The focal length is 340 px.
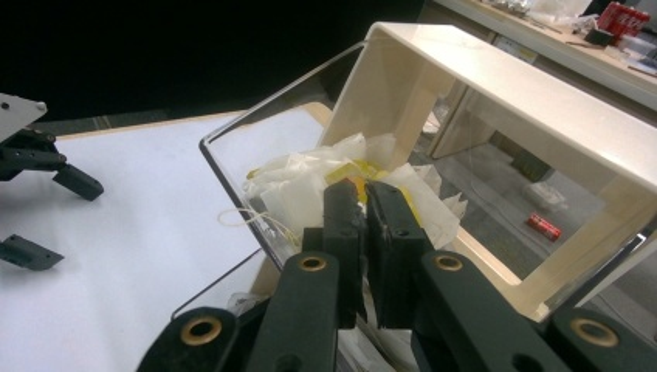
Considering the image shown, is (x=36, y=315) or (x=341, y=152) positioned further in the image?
(x=36, y=315)

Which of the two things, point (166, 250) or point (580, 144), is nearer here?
point (580, 144)

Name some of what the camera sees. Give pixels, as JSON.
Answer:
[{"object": "clear box", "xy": [434, 101]}]

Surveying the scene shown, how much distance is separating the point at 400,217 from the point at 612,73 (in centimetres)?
143.5

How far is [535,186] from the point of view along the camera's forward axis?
1.73 meters

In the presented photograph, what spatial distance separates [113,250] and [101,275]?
0.03 m

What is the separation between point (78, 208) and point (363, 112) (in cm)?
31.2

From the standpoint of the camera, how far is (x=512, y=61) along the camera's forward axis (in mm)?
167

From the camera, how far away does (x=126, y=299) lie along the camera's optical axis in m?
0.28

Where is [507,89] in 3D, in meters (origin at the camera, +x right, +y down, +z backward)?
(0.072, -0.039, -0.134)

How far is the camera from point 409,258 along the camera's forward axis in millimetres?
75

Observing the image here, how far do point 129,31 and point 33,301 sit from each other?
2.352 ft

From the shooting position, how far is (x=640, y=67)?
1164mm

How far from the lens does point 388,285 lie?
77mm

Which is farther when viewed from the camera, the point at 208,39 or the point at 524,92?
the point at 208,39

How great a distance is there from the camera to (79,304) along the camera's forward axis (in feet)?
0.89

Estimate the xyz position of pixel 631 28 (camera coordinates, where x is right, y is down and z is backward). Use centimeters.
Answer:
(117.0, -60.6, -129.4)

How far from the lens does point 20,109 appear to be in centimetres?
24.9
